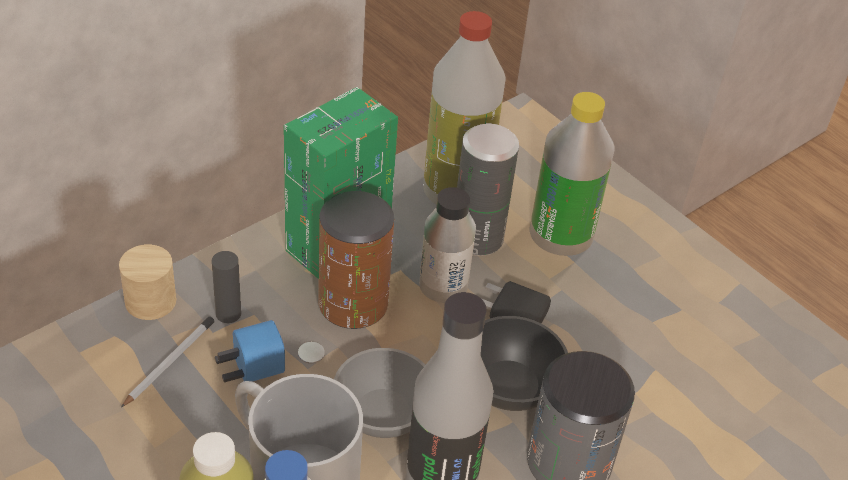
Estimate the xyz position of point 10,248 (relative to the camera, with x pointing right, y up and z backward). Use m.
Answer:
(-0.495, -0.010, -1.478)

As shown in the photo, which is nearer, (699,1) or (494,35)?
(699,1)

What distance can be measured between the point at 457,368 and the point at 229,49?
2.466 feet

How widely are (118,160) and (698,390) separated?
30.20 inches

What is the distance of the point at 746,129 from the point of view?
8.195ft

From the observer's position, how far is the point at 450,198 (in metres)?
1.12

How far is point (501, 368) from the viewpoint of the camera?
3.700 ft

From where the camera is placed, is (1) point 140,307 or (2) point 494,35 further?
(2) point 494,35

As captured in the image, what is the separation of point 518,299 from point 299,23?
58.2cm

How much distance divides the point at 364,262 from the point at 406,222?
0.589 ft

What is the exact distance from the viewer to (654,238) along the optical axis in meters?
1.27

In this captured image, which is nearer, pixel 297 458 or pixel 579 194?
pixel 297 458

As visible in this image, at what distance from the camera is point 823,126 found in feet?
9.06

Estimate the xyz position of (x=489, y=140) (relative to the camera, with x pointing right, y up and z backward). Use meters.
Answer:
(0.061, 0.093, -1.152)

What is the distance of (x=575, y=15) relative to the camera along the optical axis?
253.4 centimetres

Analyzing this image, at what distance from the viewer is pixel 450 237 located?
1.13m

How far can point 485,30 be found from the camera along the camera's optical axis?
1143mm
